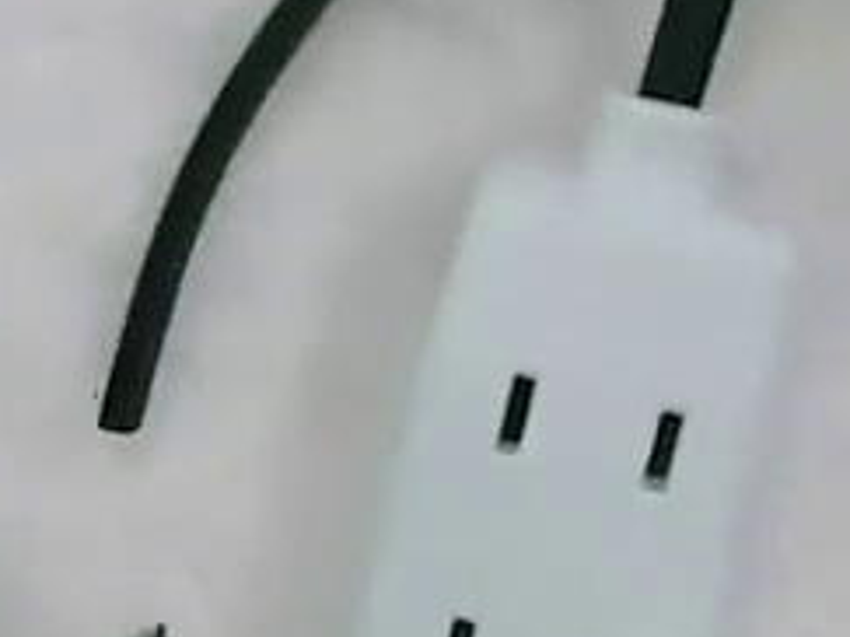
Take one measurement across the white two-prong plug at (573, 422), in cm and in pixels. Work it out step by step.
True span: about 3.2 cm
Edge pixels: (417, 387), (758, 464)
Span in the image = sqrt((758 - 417)^2 + (464 - 387)^2) = 350 px
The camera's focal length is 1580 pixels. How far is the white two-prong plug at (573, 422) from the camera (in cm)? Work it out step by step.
Depth = focal length * true span / span in the image = 1580 * 3.2 / 350 = 14.4 cm
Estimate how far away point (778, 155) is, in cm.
14.1
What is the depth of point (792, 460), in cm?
14.6
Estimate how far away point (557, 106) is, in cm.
14.5
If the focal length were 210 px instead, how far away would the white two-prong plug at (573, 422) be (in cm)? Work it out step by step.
Depth = focal length * true span / span in the image = 210 * 3.2 / 350 = 1.9 cm
